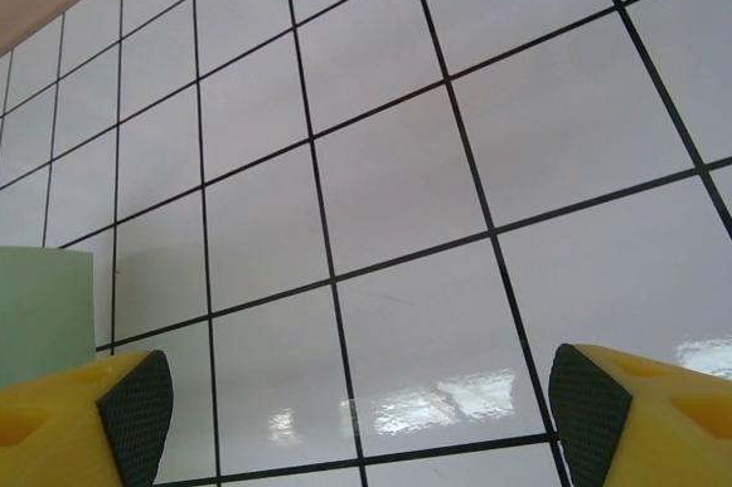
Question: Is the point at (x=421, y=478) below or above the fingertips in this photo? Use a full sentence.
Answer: The point at (x=421, y=478) appears below the fingertips in the photo.

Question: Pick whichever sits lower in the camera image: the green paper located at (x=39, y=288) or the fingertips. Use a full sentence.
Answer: In the camera image, the fingertips appear lower than the green paper located at (x=39, y=288).

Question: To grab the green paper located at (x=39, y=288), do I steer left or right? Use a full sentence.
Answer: In the photo, the green paper is found to the left of the gripper.

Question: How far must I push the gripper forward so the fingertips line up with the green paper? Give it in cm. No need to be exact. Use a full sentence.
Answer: For the fingertips to be even with the green paper, the arm must advance 20 cm.

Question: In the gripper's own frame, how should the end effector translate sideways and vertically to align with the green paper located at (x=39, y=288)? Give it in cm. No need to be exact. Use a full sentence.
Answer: To line the gripper up with the green paper located at (x=39, y=288) in its own frame, it should move 21 cm left and 13 cm down.

